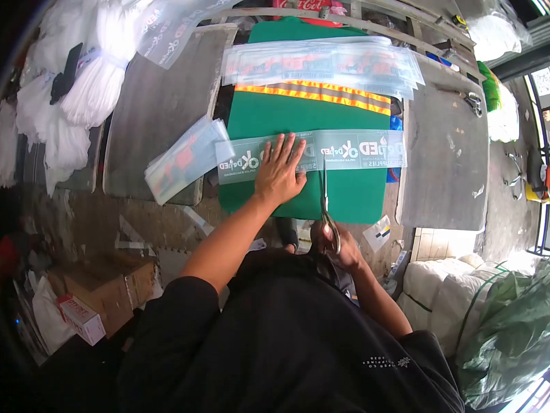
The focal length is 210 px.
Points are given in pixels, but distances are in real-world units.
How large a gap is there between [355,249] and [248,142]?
1.116 ft

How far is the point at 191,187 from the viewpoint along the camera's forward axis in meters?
0.504

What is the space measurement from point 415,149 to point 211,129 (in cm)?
53.2

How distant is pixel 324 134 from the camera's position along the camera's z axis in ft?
1.528

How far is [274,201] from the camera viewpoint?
1.459 ft

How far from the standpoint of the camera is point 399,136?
1.509 feet

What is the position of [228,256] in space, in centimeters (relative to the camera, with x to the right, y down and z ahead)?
(-8.2, 8.5, 35.6)

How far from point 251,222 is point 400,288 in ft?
4.661

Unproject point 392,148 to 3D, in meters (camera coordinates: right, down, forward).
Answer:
(0.292, -0.149, 0.462)

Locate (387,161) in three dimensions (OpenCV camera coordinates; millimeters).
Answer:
(278, -113, 466)

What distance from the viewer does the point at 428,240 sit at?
137.4cm

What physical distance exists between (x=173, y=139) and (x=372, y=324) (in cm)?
59.8

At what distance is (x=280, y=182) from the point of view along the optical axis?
1.461 feet

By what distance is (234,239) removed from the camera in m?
0.373

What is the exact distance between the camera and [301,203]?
508 millimetres

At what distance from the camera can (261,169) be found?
0.462 metres

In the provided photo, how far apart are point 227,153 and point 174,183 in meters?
0.160

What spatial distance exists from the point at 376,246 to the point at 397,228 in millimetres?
198
